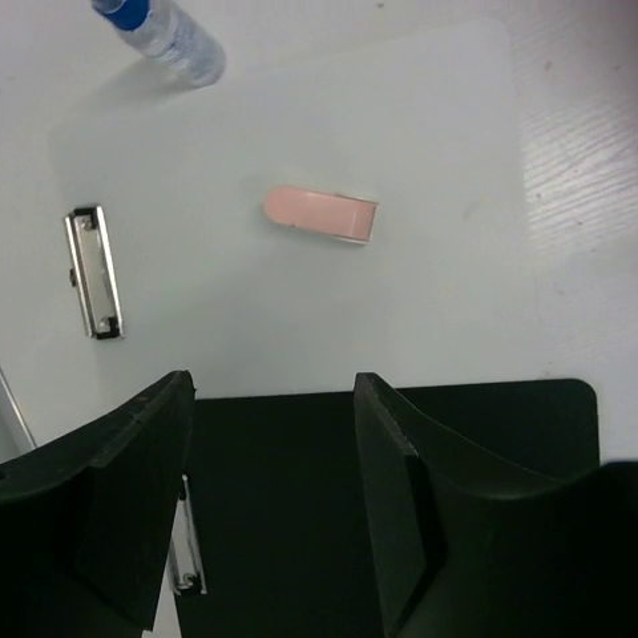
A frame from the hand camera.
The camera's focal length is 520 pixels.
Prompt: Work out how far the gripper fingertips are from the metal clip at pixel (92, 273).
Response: Estimated at 27.2 centimeters.

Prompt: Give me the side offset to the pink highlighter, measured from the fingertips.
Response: About 3.7 centimeters right, I think.

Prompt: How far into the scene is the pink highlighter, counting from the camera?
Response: 29.7 centimeters.

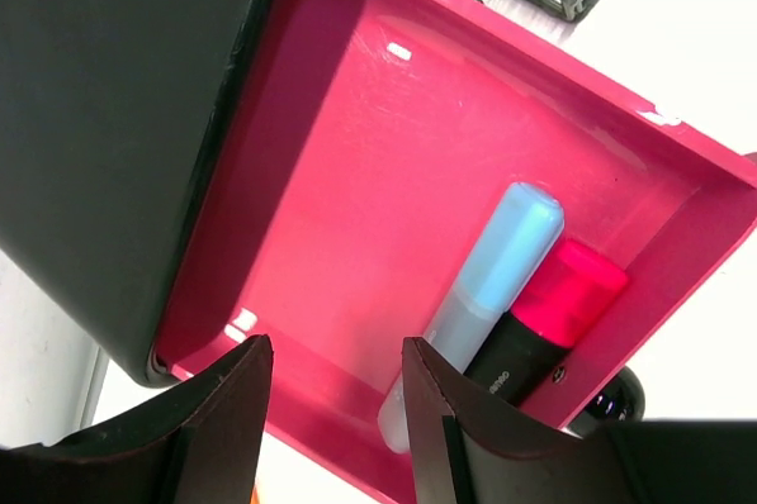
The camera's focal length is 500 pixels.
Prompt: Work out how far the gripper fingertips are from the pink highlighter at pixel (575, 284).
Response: Estimated at 8.3 centimeters.

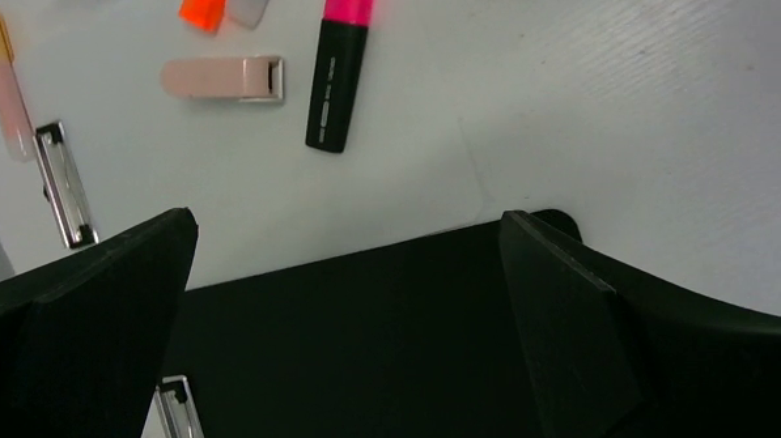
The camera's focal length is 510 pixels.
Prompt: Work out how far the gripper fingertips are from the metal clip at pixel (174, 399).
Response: Estimated at 29.1 centimeters.

